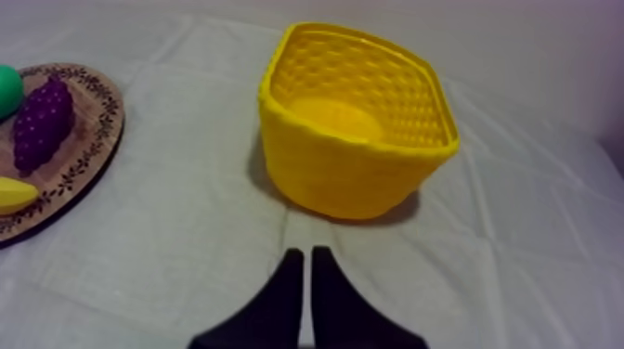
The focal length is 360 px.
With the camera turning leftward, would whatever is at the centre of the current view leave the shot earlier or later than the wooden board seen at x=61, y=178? earlier
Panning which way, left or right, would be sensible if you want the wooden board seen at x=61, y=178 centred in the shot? left
